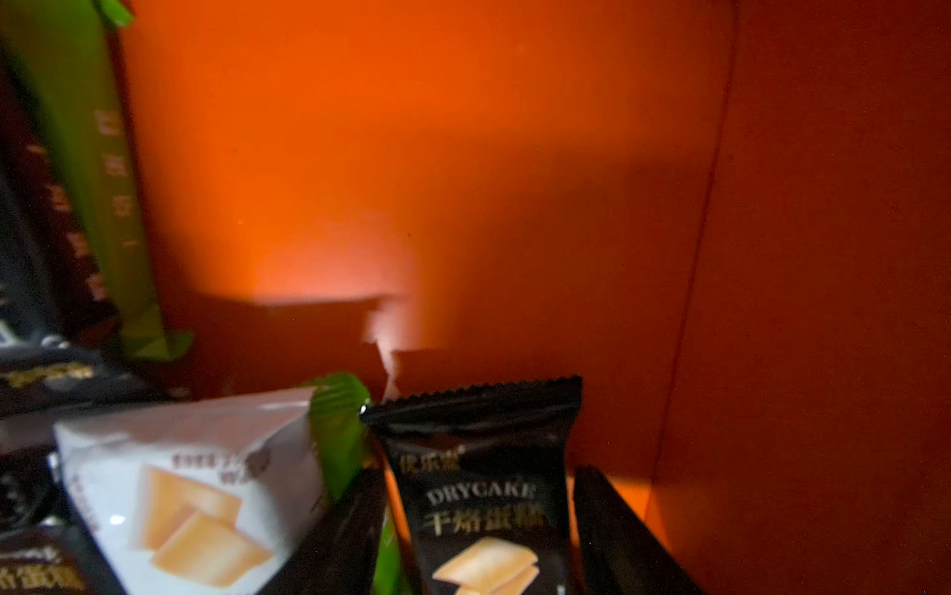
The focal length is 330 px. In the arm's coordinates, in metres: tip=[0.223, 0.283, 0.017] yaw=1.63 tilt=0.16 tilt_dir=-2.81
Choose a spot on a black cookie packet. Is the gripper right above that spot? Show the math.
Black cookie packet: at (483, 495)
Going straight down, the gripper lands at: (477, 484)
Gap right in the image ≈ 0.001 m
Gap up in the image ≈ 0.004 m
Image right, in the arm's axes = (cos(yaw), sin(yaw)) = (cos(1.63), sin(1.63)) = (-0.059, 0.998)
Image up, in the arm's axes = (-sin(yaw), cos(yaw)) = (-0.998, -0.059)
Move = gap right × image right + gap up × image up = 0.001 × (-0.059, 0.998) + 0.004 × (-0.998, -0.059) = (-0.004, 0.001) m
Target = tip + move = (0.223, 0.283) + (-0.004, 0.001) = (0.219, 0.284) m
Distance to move = √((-0.004)² + 0.001²) = 0.004 m
Lined up (within 0.02 m)? 0.004 < 0.02, so yes
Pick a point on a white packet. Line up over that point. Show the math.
White packet: at (185, 495)
Going straight down, the gripper lands at: (477, 484)
Gap right in the image ≈ -0.055 m
Gap up in the image ≈ 0.024 m, ignoring height (the point only appears below the landing spot because of the viewpoint)
Image right, in the arm's axes = (cos(yaw), sin(yaw)) = (cos(1.63), sin(1.63)) = (-0.059, 0.998)
Image up, in the arm's axes = (-sin(yaw), cos(yaw)) = (-0.998, -0.059)
Move = gap right × image right + gap up × image up = -0.055 × (-0.059, 0.998) + 0.024 × (-0.998, -0.059) = (-0.021, -0.056) m
Target = tip + move = (0.223, 0.283) + (-0.021, -0.056) = (0.202, 0.227) m
Distance to move = √((-0.021)² + (-0.056)²) = 0.060 m
Lined up before the move (within 0.02 m)? 0.060 ≥ 0.02, so no
